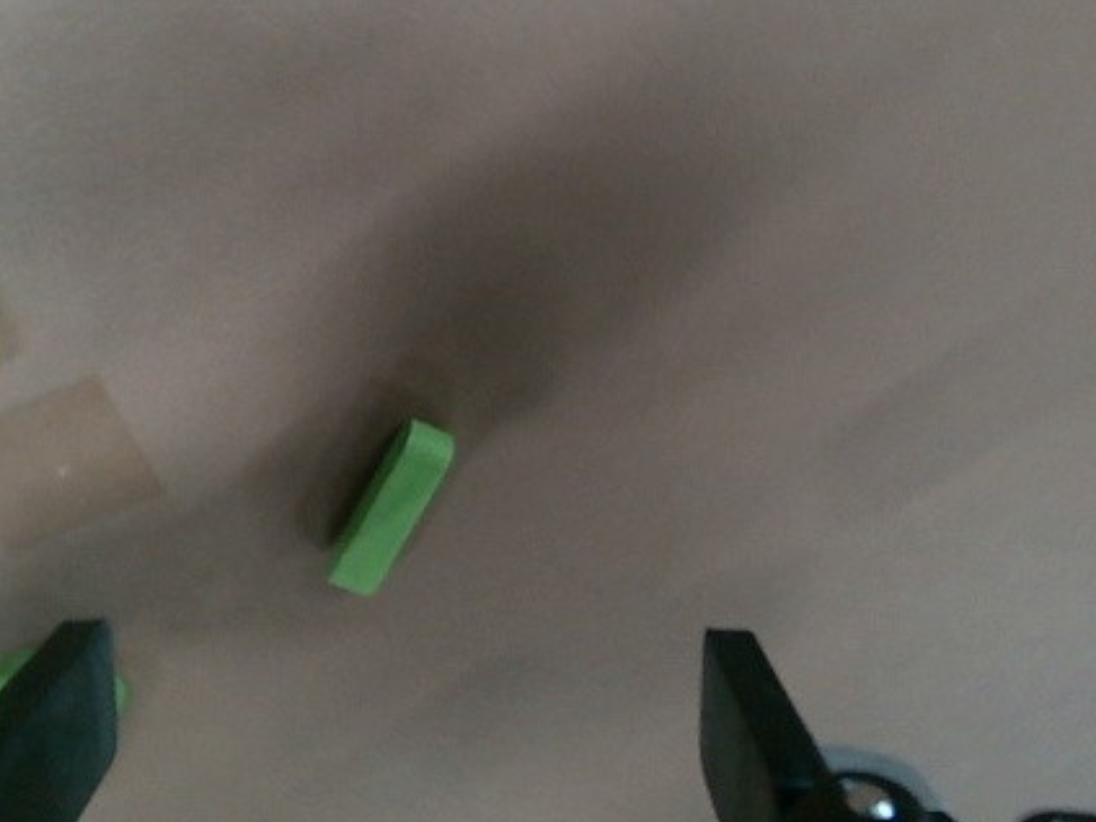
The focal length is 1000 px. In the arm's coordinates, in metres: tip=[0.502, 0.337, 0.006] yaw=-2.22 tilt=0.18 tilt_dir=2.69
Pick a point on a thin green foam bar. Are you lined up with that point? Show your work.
Thin green foam bar: pixel (391, 502)
Going straight down, the gripper lands at: (417, 599)
Error right in the image ≈ -0.003 m
Error up in the image ≈ 0.024 m
Image right, in the arm's axes = (cos(yaw), sin(yaw)) = (cos(-2.22), sin(-2.22)) = (-0.605, -0.797)
Image up, in the arm's axes = (-sin(yaw), cos(yaw)) = (0.797, -0.605)
Move = error right × image right + error up × image up = -0.003 × (-0.605, -0.797) + 0.024 × (0.797, -0.605) = (0.021, -0.012) m
Target = tip + move = (0.502, 0.337) + (0.021, -0.012) = (0.523, 0.325) m
Distance to move = √(0.021² + (-0.012)²) = 0.024 m
Lined up (within 0.02 m)? 0.024 ≥ 0.02, so no
